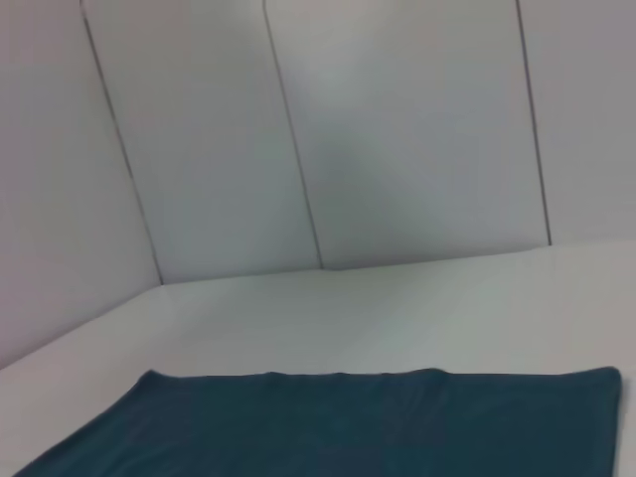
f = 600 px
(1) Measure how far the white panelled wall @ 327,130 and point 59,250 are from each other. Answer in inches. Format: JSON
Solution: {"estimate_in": 19.9}
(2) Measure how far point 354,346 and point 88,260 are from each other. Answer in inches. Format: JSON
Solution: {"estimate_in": 24.2}
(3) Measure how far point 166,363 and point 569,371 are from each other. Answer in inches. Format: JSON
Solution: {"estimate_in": 19.5}
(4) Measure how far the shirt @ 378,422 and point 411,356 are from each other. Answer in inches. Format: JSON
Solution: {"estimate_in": 5.2}
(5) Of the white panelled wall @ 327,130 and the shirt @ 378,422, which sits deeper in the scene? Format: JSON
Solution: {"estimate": "white panelled wall"}
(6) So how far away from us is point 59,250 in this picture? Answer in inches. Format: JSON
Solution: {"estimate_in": 41.2}
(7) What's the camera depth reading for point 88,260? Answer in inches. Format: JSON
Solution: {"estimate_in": 43.3}
